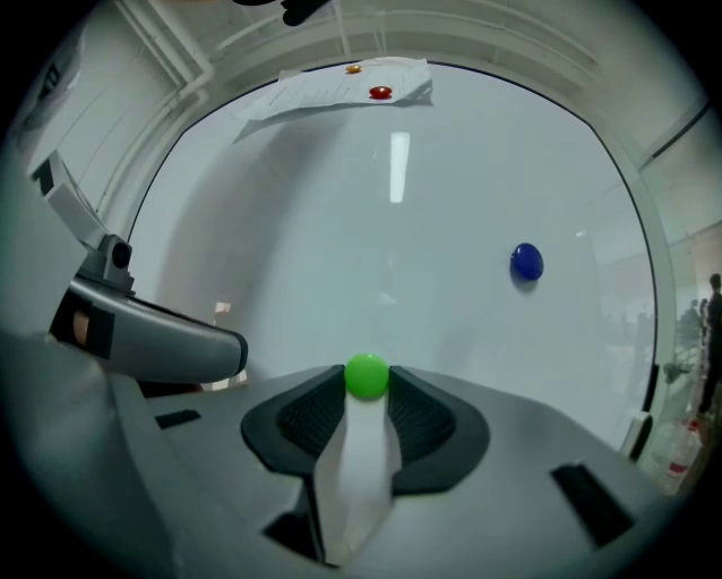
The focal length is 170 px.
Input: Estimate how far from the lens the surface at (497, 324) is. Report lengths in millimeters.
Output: Maybe 101 mm.
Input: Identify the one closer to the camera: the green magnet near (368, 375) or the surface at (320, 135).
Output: The nearer one is the green magnet near (368, 375).
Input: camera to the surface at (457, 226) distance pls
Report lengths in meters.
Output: Somewhere near 0.11 m.
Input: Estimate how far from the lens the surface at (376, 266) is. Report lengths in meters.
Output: The depth is 0.12 m.
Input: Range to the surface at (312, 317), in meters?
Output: 0.12 m or so.
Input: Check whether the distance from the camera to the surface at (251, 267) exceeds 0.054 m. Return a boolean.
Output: True
